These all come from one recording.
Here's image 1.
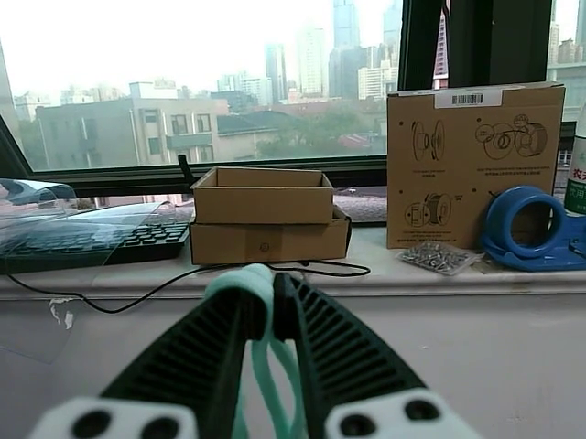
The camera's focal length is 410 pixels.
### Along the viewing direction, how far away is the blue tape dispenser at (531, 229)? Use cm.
54.8

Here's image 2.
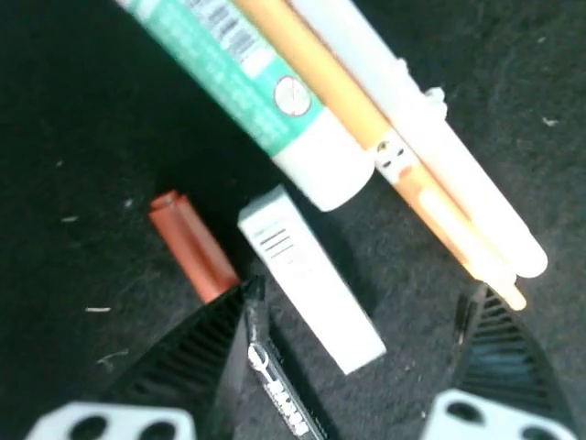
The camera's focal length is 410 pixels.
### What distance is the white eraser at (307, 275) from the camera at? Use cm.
13.3

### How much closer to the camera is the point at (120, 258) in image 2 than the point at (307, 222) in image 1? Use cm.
40.8

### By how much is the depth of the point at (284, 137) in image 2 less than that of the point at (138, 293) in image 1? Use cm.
41.2

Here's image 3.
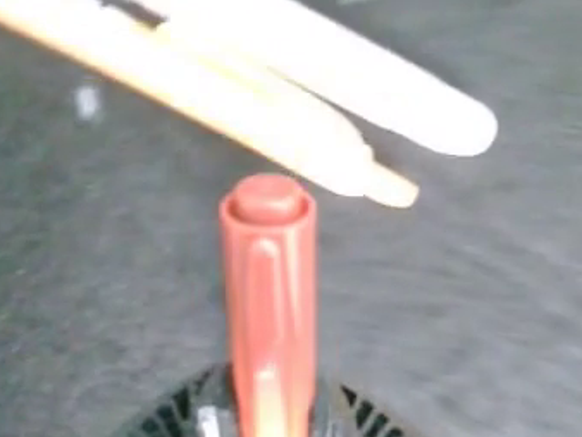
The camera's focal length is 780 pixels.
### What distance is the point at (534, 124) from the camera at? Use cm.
18.9

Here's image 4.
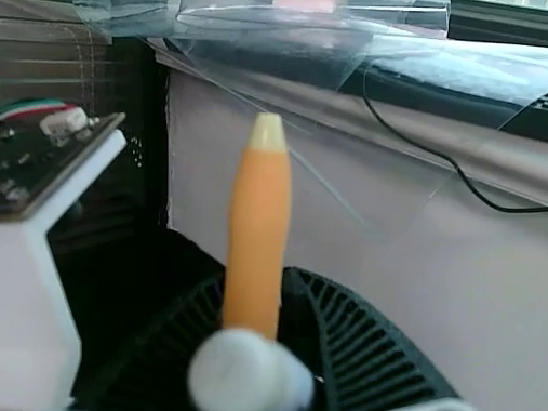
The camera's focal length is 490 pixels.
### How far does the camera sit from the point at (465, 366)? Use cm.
46.2

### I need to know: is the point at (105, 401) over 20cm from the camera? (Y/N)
N

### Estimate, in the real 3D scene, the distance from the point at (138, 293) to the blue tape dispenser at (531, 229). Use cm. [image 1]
51.5

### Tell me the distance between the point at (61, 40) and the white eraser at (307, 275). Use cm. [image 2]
10.1

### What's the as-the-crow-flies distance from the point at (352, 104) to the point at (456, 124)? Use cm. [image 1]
36.6

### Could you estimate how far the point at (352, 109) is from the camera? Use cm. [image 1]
87.5

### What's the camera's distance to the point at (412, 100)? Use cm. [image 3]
18.6

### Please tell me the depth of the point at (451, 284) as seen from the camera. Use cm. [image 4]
44.0

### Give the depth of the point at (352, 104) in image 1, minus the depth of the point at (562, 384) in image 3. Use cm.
67.1

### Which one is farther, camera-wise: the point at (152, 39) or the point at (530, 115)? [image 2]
point at (530, 115)

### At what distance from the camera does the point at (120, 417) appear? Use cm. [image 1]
7.3

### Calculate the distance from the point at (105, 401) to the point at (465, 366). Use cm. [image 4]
44.5

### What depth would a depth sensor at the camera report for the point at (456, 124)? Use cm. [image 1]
53.4

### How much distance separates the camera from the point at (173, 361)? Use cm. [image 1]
9.3

